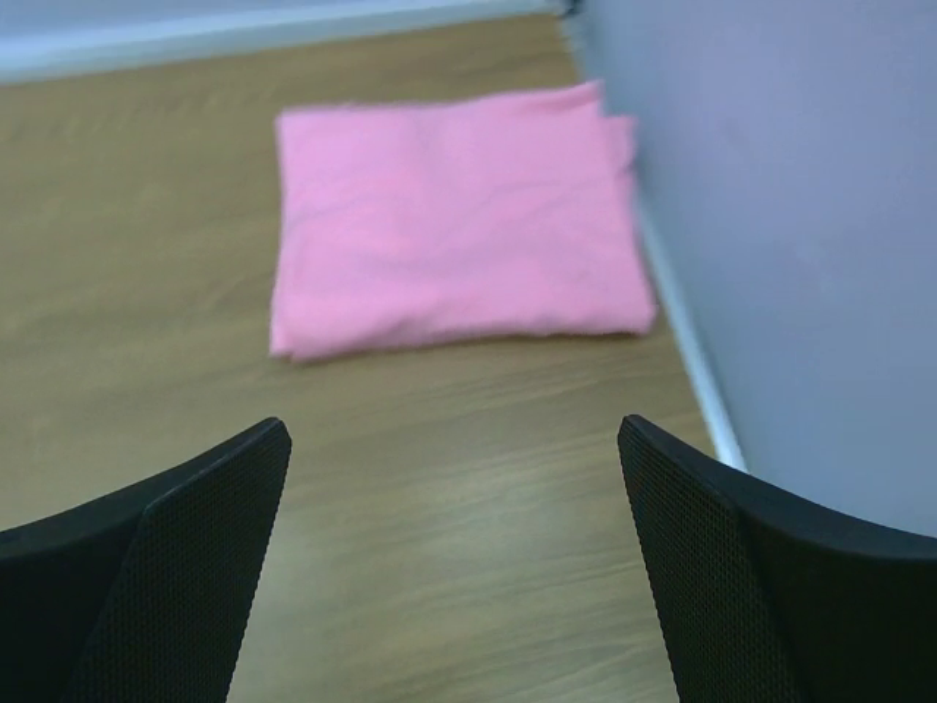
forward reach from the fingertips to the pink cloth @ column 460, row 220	24.5 cm
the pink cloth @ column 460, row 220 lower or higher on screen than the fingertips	higher
